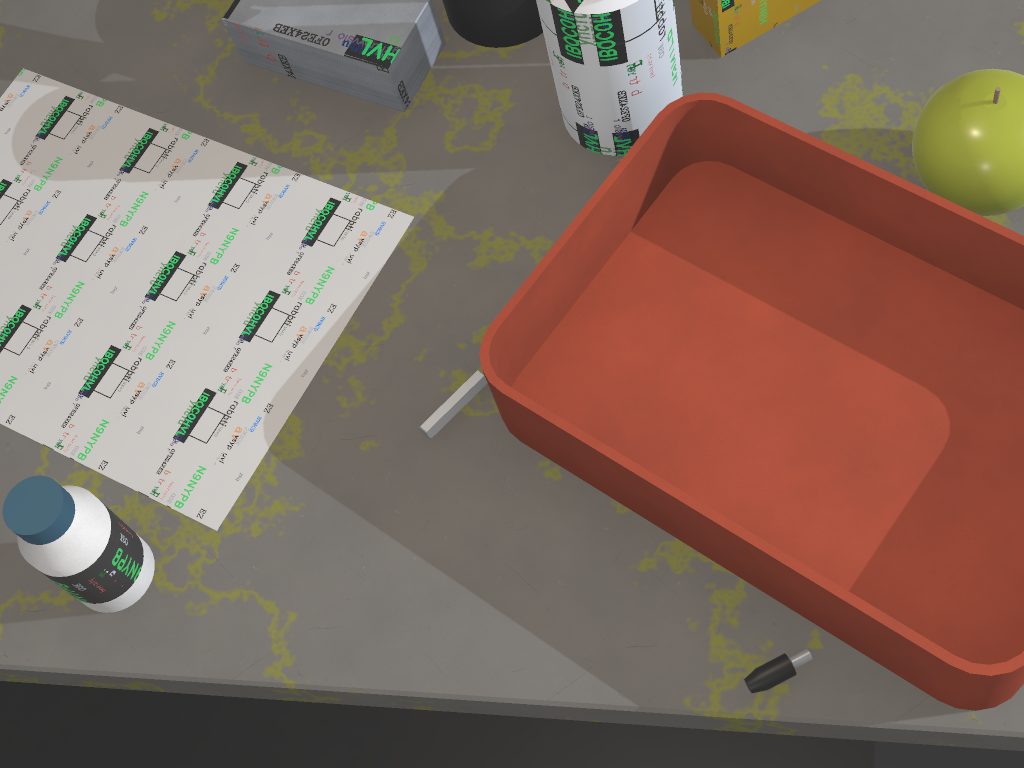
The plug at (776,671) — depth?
Around 679 millimeters.
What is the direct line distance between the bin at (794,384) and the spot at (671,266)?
About 96 millimeters.
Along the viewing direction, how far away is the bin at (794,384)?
Maybe 751 millimeters.
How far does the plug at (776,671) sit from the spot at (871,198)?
Just about 247 millimeters.
